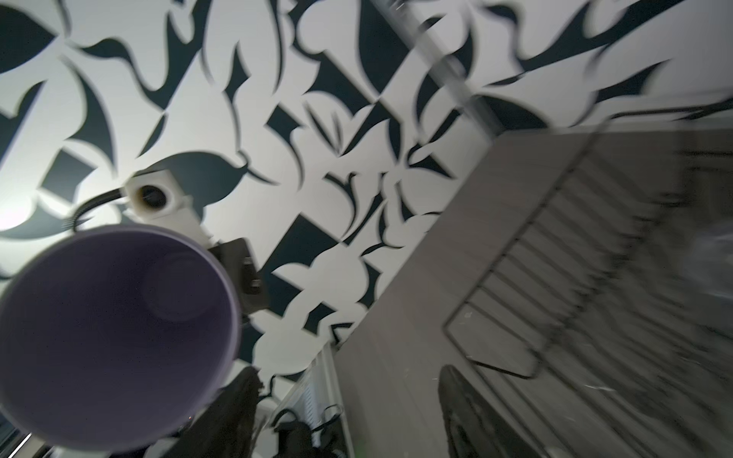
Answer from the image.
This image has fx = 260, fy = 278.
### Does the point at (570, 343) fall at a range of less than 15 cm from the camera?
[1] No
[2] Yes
[1]

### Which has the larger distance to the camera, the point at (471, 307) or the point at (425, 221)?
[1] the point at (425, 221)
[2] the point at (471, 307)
[1]

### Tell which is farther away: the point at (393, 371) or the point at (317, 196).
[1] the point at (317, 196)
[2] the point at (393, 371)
[1]

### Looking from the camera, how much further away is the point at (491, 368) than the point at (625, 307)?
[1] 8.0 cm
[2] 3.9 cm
[1]

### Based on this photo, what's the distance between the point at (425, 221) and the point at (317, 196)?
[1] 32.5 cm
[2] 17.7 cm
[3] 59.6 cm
[1]

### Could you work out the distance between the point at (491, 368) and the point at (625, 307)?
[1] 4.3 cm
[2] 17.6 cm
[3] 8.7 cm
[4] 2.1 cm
[2]

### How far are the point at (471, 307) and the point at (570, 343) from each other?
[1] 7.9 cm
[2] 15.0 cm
[2]

